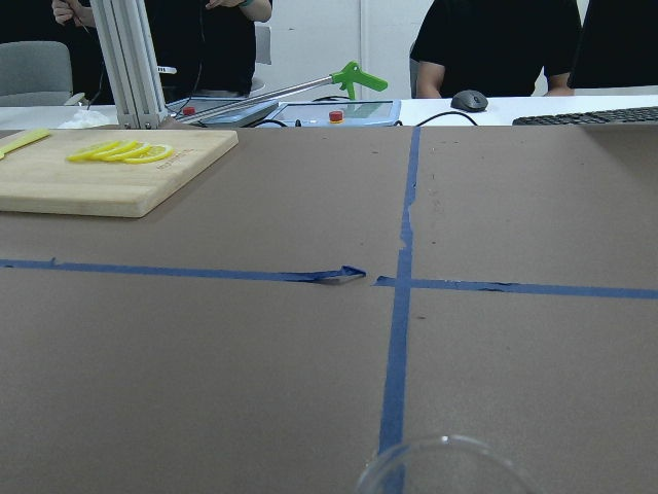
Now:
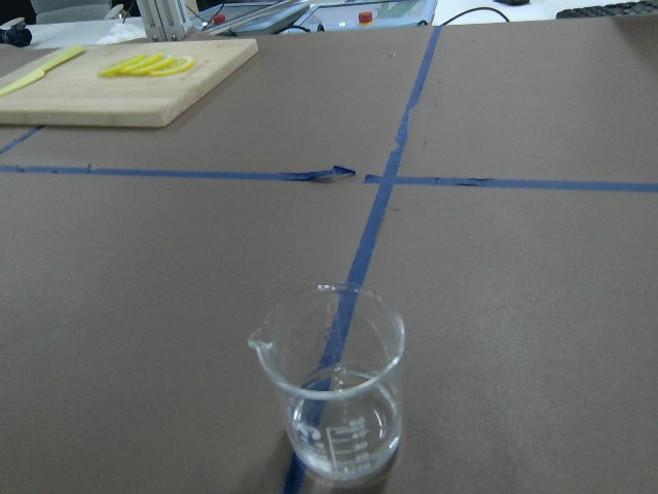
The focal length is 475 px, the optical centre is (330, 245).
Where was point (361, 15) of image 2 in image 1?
[331, 114]
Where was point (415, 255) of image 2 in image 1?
[456, 374]
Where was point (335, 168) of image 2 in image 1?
[344, 268]
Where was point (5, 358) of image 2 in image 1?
out of view
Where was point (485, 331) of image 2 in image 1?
[566, 477]
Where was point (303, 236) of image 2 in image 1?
[319, 349]
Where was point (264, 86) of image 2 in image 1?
[249, 178]
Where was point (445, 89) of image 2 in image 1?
[440, 187]
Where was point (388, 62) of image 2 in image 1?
[375, 158]
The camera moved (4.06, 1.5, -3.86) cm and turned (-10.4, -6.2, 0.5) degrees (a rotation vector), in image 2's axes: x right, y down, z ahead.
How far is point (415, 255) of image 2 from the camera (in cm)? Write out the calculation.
Same point in image 1: (456, 374)
Lens distortion: small
Corrected for the turn = (456, 374) rotated by (10.4, 6.2, -0.5) degrees = (509, 286)
Parallax in x = 509 - 415 = 94 px
Pixels from centre = 509 - 330 = 179 px
Depth = (focal length * move right - pixels from centre * move ahead) / parallax = (475 * 4.06 - 179 * (-3.86)) / 94 = (1928.5 - (-690.94)) / 94 = 2619.44 / 94 = 27.9 cm
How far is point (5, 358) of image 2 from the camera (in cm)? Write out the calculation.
Same point in image 1: out of view, so can't triangulate
Estimated depth ~ 25.3 cm
